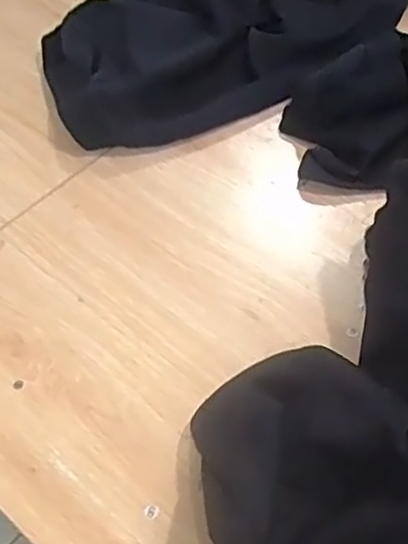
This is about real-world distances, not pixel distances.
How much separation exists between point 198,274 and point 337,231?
13.2 cm

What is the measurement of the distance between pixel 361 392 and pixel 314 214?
229 millimetres

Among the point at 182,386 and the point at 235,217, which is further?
the point at 235,217

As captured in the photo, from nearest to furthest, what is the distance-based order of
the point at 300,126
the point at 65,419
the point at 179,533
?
the point at 179,533 < the point at 65,419 < the point at 300,126

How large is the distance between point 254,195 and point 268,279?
9.7cm

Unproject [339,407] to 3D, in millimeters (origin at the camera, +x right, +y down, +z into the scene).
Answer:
(91, 91, 457)

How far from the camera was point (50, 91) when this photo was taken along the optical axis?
771 millimetres

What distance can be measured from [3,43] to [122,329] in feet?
1.391

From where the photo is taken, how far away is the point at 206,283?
1.981 feet

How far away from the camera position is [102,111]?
70.4 centimetres

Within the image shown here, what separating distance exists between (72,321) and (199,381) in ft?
0.406

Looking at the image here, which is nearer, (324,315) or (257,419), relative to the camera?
(257,419)

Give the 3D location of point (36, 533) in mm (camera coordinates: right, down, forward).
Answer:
(-118, 185, 488)

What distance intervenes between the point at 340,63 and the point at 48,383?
43.2 cm

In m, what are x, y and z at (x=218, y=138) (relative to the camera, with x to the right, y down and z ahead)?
(0.015, -0.136, 0.714)

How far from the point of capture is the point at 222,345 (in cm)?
56.7

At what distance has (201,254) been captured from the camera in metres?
0.623

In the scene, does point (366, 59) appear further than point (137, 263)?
Yes

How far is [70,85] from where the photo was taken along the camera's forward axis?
0.734 meters

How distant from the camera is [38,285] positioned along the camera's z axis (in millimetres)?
620

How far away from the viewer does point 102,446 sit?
1.716 ft

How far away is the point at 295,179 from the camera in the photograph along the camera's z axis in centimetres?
66.7

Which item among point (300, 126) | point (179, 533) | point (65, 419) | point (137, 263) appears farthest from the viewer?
point (300, 126)
